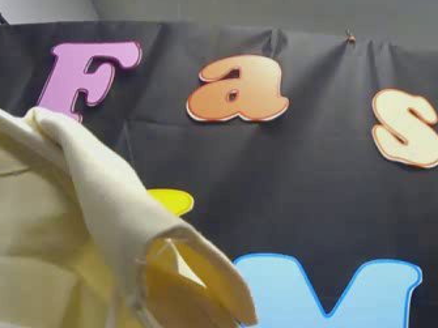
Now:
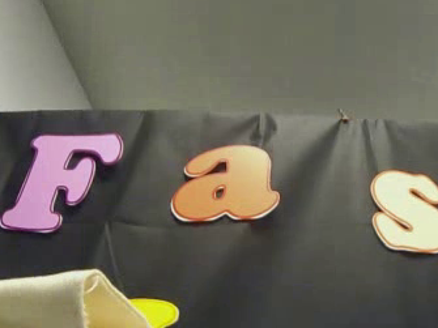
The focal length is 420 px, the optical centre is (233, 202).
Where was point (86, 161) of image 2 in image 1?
[106, 66]
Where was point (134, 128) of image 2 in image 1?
[151, 38]
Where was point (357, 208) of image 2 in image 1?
[358, 119]
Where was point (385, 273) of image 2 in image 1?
[380, 181]
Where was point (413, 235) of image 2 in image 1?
[408, 149]
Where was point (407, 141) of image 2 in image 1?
[408, 65]
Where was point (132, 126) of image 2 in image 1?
[150, 35]
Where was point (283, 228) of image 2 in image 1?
[290, 131]
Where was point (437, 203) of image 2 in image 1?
[432, 123]
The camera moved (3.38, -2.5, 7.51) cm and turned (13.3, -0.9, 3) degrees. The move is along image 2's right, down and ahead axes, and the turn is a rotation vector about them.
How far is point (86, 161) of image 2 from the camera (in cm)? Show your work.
Same point in image 1: (106, 66)
Lens distortion: too large to triangulate
Depth by eye ≈ 97.1 cm
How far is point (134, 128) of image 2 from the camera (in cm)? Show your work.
Same point in image 1: (151, 38)
Lens distortion: too large to triangulate
Depth by eye ≈ 104.6 cm
